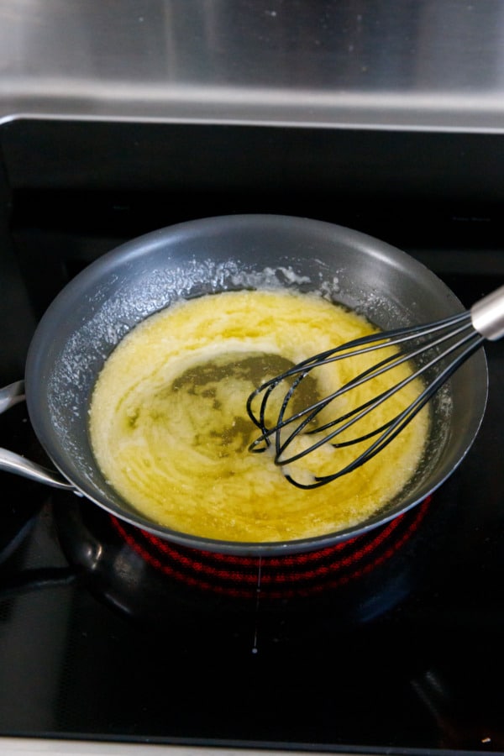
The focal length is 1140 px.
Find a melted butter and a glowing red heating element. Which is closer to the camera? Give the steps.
Melted butter: pixel (213, 432), depth ≈ 73.8 cm
Glowing red heating element: pixel (275, 568), depth ≈ 65.4 cm
Depths: 65.4 < 73.8
Answer: glowing red heating element
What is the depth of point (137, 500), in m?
0.686
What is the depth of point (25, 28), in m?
0.867
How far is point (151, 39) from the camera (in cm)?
86.7
